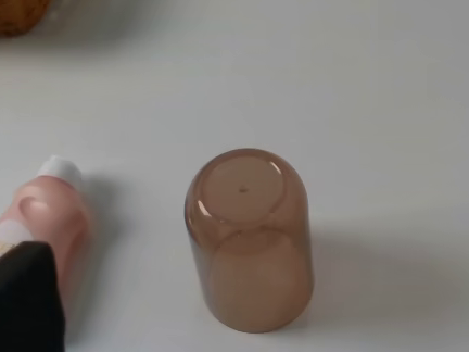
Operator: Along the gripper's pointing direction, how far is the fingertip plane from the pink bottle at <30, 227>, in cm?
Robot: Around 22.1cm forward.
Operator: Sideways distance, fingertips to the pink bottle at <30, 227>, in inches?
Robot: It's 5.9in to the left.
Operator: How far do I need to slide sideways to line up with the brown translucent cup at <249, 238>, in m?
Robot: For the brown translucent cup at <249, 238>: 0.022m to the left.
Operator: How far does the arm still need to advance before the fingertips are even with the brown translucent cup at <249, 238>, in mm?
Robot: 161mm ahead.
